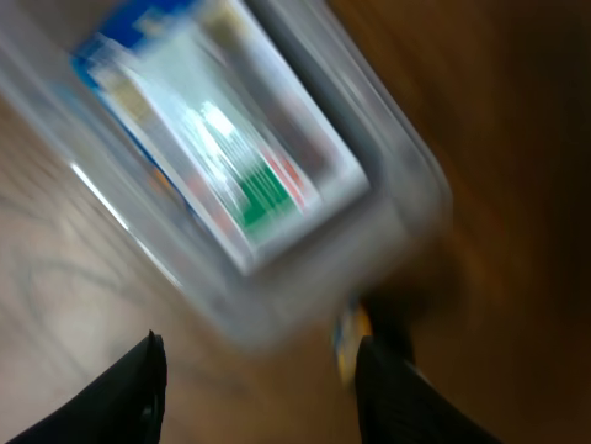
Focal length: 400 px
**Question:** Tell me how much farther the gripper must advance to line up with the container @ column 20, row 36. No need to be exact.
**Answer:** 22 cm

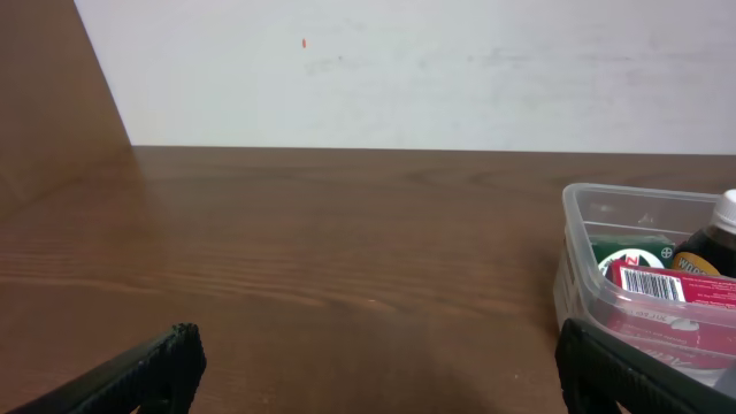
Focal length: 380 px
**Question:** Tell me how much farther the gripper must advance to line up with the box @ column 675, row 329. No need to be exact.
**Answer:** 8 cm

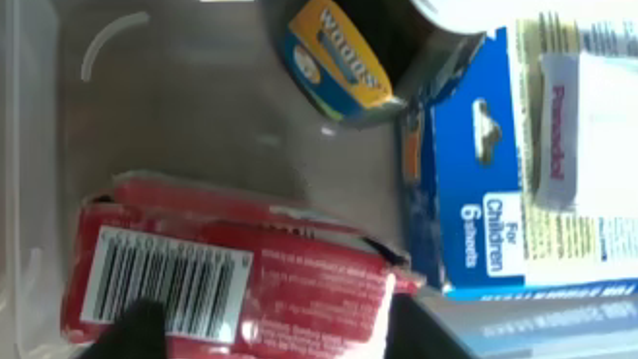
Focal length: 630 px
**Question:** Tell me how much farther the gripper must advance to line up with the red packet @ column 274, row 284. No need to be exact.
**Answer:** 3 cm

